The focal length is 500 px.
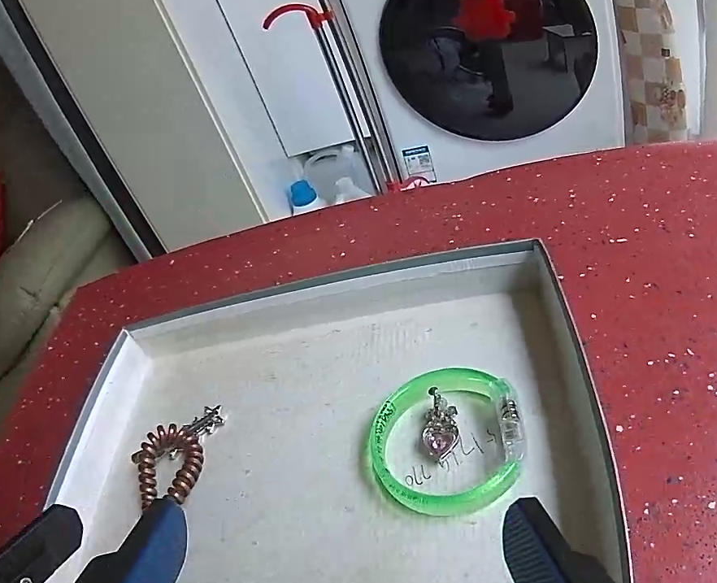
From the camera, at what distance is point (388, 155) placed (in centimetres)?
121.1

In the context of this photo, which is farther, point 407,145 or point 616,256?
point 407,145

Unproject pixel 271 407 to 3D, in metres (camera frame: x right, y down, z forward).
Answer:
(-0.050, 0.066, 0.280)

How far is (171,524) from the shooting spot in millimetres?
97

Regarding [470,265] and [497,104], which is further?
[497,104]

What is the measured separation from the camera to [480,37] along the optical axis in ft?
3.294

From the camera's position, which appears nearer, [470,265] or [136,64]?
[470,265]

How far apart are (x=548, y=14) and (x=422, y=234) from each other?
903mm

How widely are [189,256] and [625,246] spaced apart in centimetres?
37.9

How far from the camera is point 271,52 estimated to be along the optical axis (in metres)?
1.090

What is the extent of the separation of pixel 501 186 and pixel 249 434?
10.87 inches

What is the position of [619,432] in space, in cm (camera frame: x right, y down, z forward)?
(12.5, 6.2, 20.8)

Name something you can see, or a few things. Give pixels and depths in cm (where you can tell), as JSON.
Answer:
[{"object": "heart pendant", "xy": [438, 436], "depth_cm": 22.7}, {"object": "brown coil hair tie", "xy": [170, 460]}, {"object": "shallow white tray", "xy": [568, 310]}]

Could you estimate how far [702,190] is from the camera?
32.2cm

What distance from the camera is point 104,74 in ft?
2.669

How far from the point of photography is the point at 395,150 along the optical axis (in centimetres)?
120.5

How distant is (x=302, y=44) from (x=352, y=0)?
6.64 inches

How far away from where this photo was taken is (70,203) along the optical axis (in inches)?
40.10
